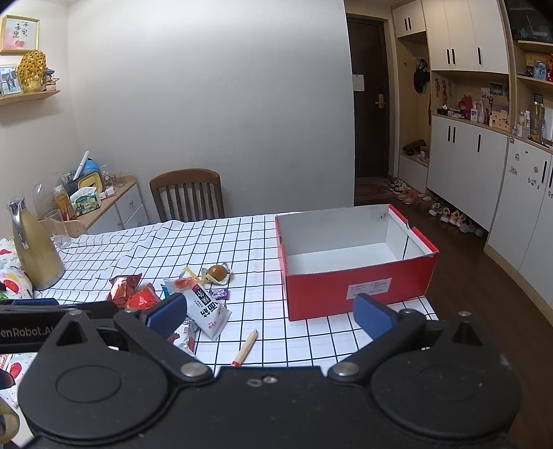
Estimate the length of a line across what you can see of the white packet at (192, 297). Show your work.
Physical span ≈ 12.0 cm
Edge pixels: (173, 278), (223, 328)
Span in pixels = √((223 - 173)² + (328 - 278)²) = 71 px
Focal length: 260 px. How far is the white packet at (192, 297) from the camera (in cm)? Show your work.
Distance = focal length × physical span / span in pixels = 260 × 12.0 / 71 = 43.9 cm
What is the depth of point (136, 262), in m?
0.627
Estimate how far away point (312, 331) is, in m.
0.402
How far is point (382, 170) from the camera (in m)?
2.965
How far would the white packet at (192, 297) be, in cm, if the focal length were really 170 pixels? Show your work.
Distance = focal length × physical span / span in pixels = 170 × 12.0 / 71 = 28.7 cm
